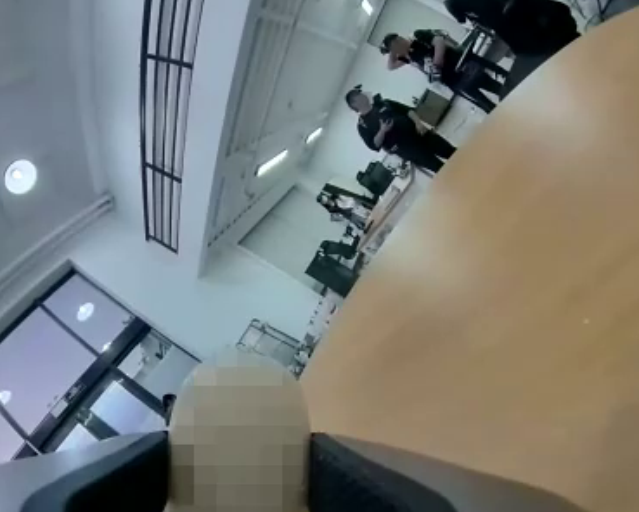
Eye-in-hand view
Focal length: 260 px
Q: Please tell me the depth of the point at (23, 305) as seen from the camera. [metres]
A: That's 2.179 m.
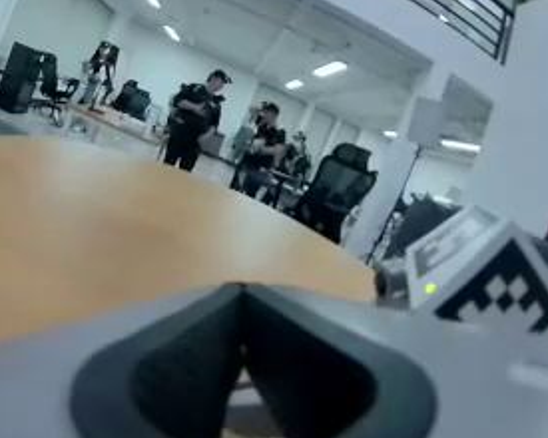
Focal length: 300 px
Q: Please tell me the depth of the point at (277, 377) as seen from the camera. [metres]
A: That's 0.099 m.
